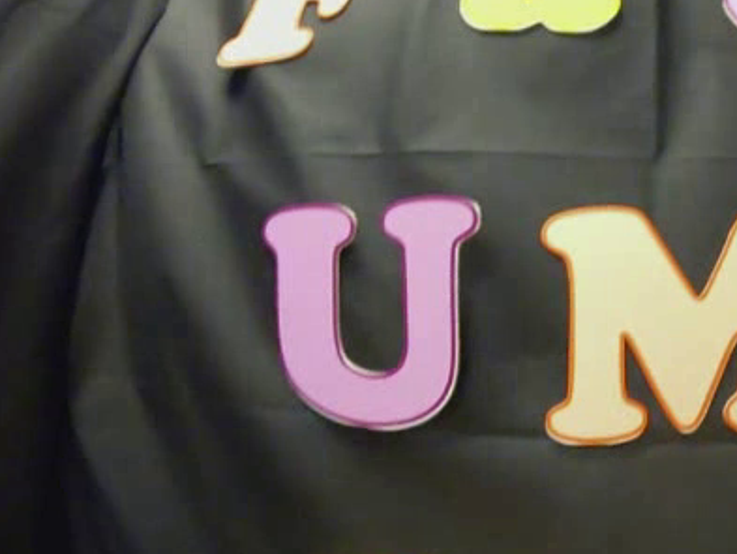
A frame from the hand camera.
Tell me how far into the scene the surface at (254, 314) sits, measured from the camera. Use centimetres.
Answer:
Approximately 82.8 cm.
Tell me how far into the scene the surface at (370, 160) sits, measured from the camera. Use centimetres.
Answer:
Approximately 76.2 cm.
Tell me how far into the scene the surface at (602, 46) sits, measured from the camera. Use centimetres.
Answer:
Approximately 64.6 cm.
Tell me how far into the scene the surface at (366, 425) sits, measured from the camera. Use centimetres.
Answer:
Approximately 73.4 cm.
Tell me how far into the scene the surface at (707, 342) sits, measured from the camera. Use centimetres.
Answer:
Approximately 55.4 cm.
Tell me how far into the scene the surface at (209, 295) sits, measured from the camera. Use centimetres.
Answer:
Approximately 87.0 cm.
